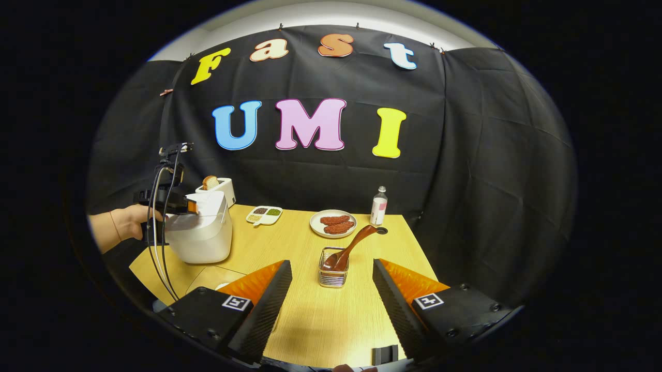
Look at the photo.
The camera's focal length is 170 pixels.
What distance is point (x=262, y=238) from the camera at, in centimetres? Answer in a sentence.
In camera coordinates, point (x=262, y=238) has a depth of 57.1 cm.
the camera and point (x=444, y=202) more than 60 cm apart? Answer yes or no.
yes
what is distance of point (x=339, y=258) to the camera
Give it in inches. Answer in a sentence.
The z-distance from the camera to point (x=339, y=258) is 15.4 in.
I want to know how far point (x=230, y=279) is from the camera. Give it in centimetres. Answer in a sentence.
Along the camera's viewing axis, point (x=230, y=279) is 34.4 cm out.
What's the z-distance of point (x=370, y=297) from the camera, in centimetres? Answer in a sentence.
Point (x=370, y=297) sits 33.0 cm from the camera.
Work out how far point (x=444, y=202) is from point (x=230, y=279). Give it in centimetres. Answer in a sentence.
As the crow flies, point (x=444, y=202) to point (x=230, y=279) is 106.0 cm.
